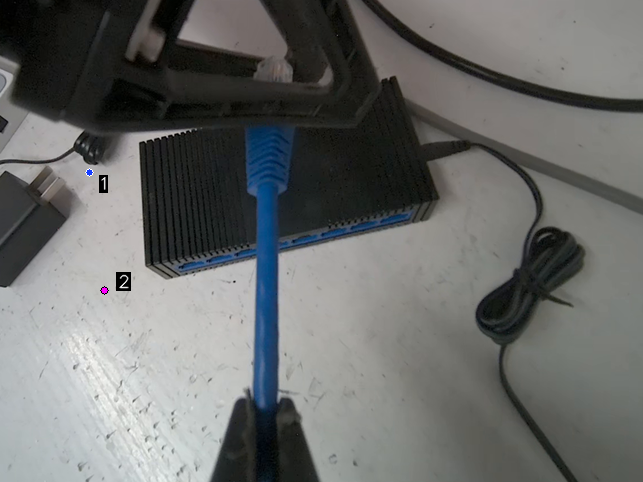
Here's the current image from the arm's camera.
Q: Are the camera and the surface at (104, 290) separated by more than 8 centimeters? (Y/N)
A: Y
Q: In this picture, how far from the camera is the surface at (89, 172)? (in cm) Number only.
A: 22
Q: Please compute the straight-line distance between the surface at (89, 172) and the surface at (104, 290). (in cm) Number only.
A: 7
